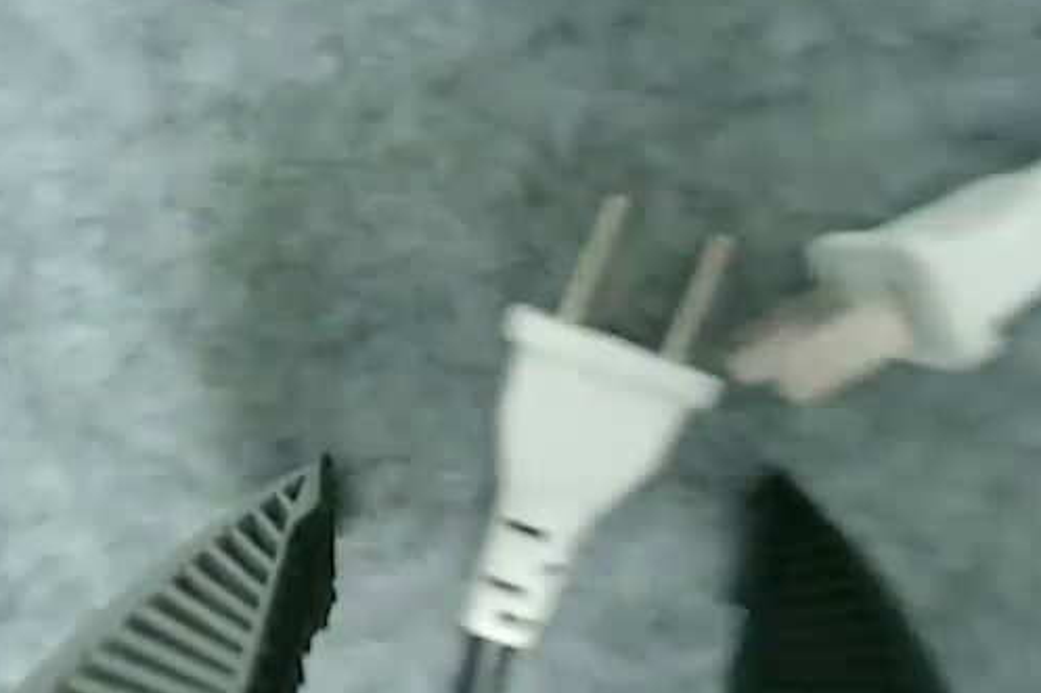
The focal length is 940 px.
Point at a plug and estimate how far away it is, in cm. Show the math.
Location: (926, 289)
Endpoints: (908, 214), (965, 369)
Span in the image = √((965 − 908)² + (369 − 214)²) = 165 px
Physical span ≈ 1.7 cm
Depth = focal length × physical span / span in the image = 940 × 1.7 / 165 = 9.7 cm
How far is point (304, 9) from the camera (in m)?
0.102
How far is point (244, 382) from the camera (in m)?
0.112
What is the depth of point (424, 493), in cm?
11.5
